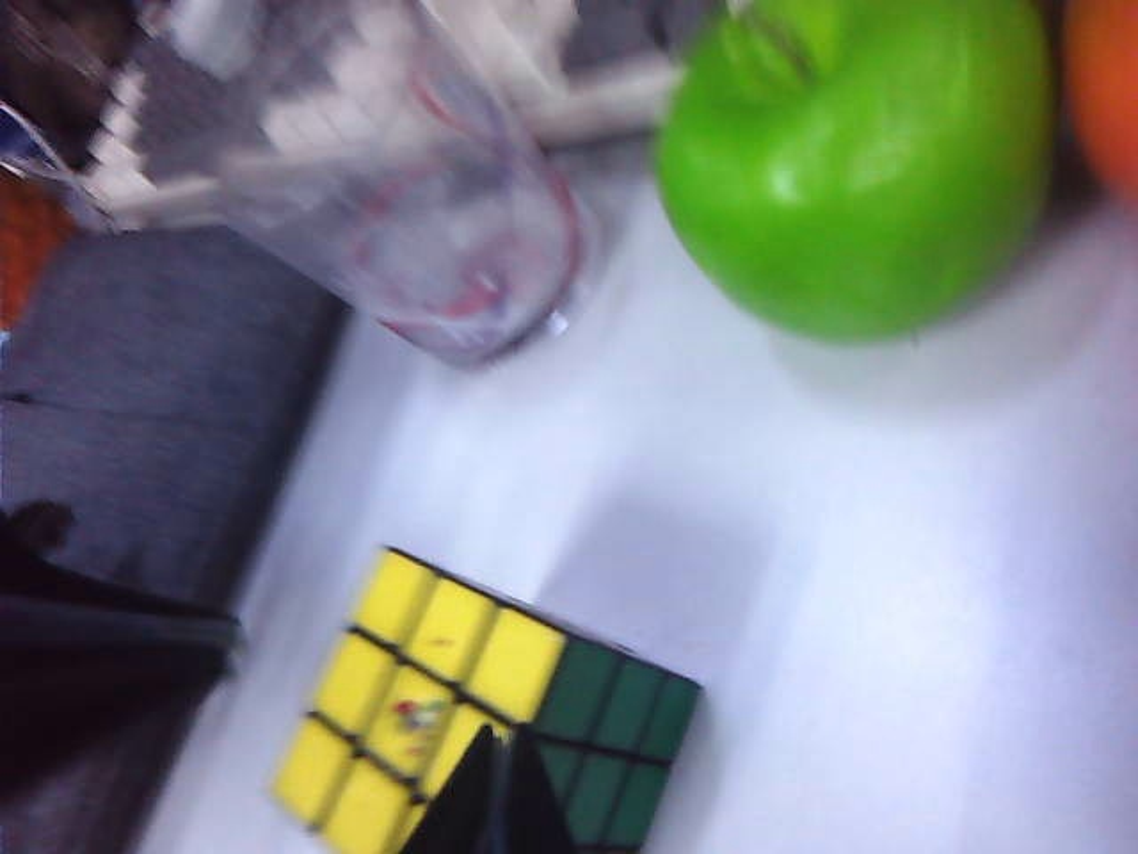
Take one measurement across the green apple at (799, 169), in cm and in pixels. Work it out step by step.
Actual size ≈ 7.4 cm
Edge pixels: (658, 169), (1048, 169)
Size in the image = 1048 − 658 = 390 px
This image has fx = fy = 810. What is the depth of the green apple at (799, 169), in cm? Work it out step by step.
Distance from the camera = focal length × actual size ÷ size in the image = 810 × 7.4 ÷ 390 = 15.4 cm
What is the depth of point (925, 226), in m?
0.149
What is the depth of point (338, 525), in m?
0.286
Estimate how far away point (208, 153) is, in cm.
37.9
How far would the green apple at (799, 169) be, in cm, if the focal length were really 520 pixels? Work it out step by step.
Distance from the camera = focal length × actual size ÷ size in the image = 520 × 7.4 ÷ 390 = 9.9 cm
